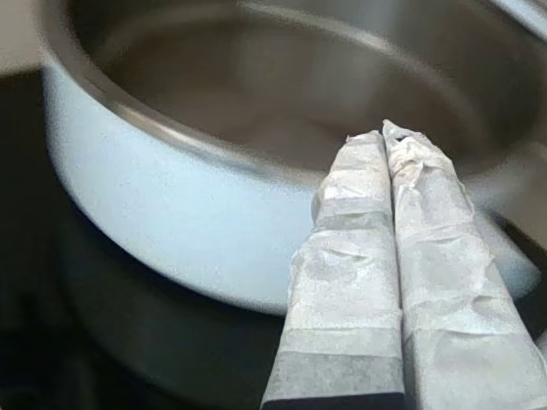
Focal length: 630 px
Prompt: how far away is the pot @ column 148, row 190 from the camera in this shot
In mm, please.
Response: 330 mm

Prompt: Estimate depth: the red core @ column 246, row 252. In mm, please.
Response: not in the image

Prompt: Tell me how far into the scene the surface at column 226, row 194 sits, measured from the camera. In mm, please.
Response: 304 mm

